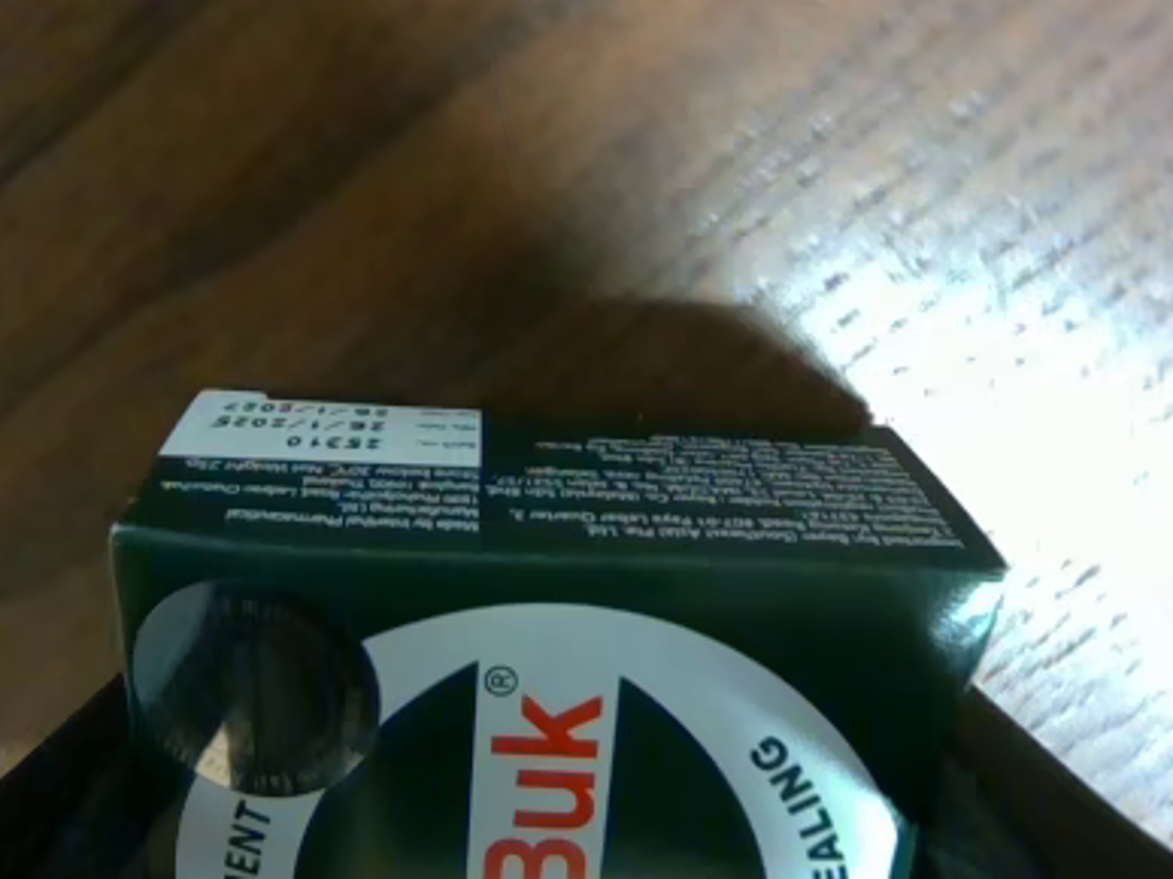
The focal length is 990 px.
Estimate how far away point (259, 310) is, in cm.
8.6
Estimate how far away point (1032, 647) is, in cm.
10.2
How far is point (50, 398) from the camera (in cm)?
8.8
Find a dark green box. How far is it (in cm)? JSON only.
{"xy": [541, 659], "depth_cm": 7.0}
